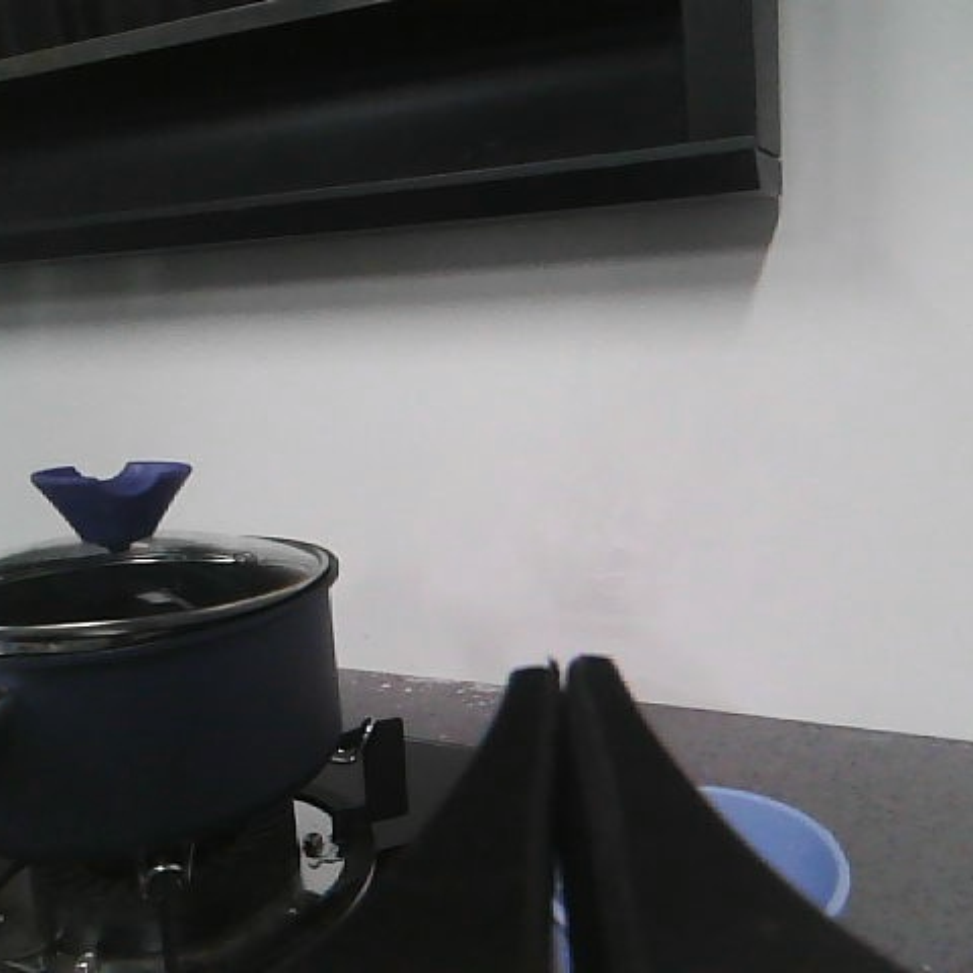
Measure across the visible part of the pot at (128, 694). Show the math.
Actual size ≈ 15.2 cm
Edges: (125, 469), (125, 858)
Size in pixels = 858 - 469 = 389 px
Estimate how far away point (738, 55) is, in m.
0.479
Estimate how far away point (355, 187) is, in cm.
57.2
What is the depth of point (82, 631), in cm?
34.5
